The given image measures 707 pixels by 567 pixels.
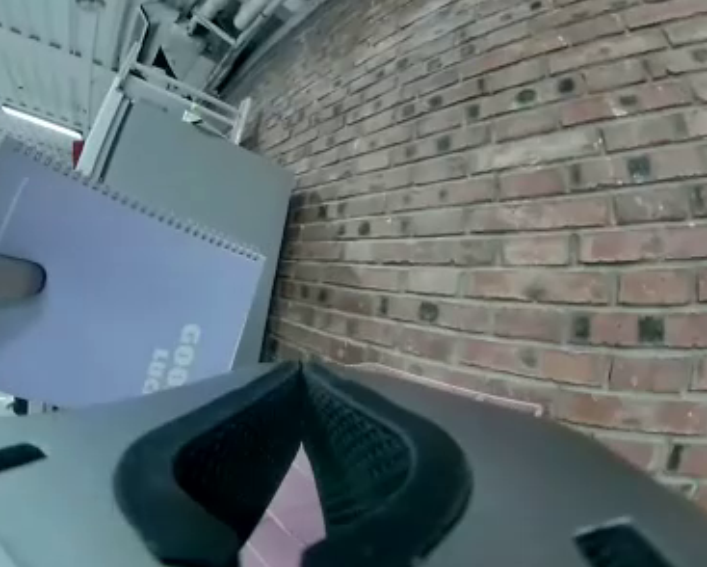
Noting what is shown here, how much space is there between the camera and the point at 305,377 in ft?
0.359

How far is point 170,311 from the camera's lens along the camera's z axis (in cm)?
21.3

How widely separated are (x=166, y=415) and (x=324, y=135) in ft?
3.019

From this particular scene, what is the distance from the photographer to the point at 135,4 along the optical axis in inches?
42.83

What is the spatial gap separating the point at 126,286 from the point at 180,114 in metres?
1.256

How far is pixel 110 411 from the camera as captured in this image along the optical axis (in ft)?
0.202

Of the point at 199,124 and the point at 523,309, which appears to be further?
the point at 199,124

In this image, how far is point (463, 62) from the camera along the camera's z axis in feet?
1.767

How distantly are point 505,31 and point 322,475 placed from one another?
789 millimetres

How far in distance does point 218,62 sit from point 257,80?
45.1 centimetres

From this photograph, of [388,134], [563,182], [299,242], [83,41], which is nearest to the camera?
[563,182]

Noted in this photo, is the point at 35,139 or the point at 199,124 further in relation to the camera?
the point at 35,139

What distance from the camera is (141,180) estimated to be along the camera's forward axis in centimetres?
48.9

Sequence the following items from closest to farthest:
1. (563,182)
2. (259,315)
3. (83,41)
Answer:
1. (563,182)
2. (259,315)
3. (83,41)

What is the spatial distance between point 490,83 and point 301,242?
63.2 centimetres

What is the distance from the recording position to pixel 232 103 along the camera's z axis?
1.547 meters

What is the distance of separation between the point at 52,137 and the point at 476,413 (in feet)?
18.045

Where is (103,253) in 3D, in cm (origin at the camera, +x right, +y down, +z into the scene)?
(-18.8, -1.3, 17.3)

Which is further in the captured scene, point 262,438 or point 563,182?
point 563,182

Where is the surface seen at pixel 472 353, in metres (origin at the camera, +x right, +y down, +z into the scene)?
(0.203, 0.123, 0.502)

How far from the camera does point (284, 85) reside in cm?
108.9

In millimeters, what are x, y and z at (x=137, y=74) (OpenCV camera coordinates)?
(-878, -827, 785)

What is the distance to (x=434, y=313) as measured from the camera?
1.830 feet
